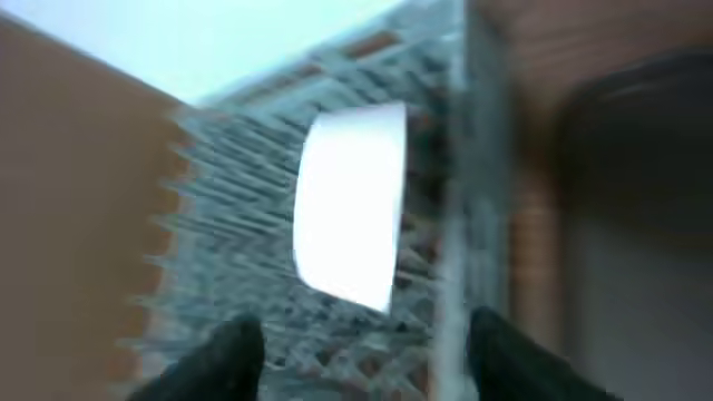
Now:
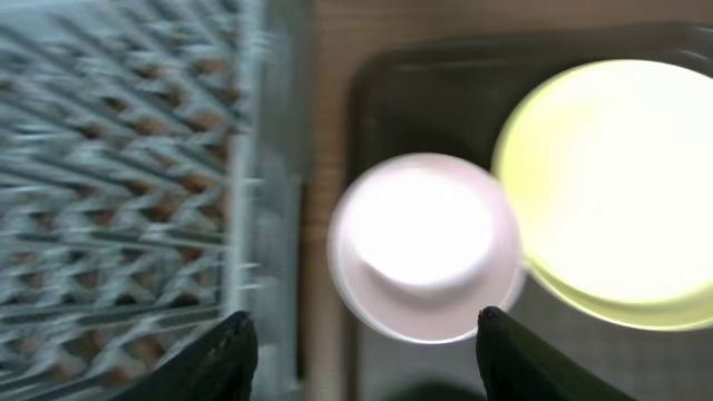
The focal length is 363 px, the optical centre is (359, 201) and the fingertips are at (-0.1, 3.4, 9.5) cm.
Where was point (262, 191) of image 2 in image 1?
[471, 231]
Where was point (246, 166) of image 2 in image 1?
[456, 208]
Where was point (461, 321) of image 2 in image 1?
out of view
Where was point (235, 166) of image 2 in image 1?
[446, 209]
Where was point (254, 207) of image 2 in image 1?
[465, 244]
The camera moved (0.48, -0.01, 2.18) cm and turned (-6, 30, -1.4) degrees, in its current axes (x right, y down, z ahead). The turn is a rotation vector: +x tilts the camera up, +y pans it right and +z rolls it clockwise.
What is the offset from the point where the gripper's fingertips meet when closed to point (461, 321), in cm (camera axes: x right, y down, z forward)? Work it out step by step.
Same point in image 1: out of view, so can't triangulate
Depth by eye ≈ 23.7 cm
Right of the camera = (x − centre x) × depth ÷ focal length = (461 − 359) × 23.7 ÷ 363 = 6.7 cm
Down from the camera = (y − centre y) × depth ÷ focal length = (321 − 201) × 23.7 ÷ 363 = 7.8 cm
Offset = (right, down, depth) − fingertips = (6.7, 7.8, 23.7) − (-0.1, 3.4, 9.5) = (6.8, 4.4, 14.2) cm
Is that point where the fingertips would close? no
